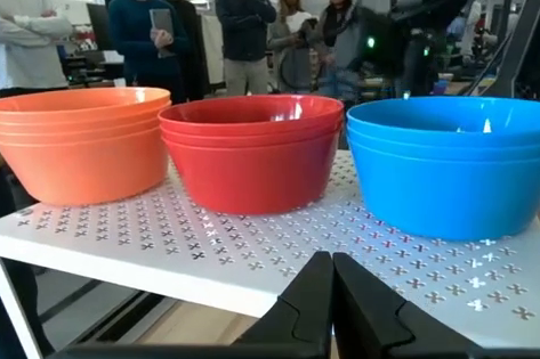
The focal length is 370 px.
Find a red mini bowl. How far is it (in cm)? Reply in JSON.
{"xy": [260, 180], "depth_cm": 22.0}
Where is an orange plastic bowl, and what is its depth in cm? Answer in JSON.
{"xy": [96, 171], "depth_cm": 24.5}
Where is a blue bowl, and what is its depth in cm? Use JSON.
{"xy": [449, 200], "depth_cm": 18.1}
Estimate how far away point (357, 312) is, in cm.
7.5
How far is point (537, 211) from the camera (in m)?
0.20
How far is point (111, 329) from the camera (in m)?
0.36
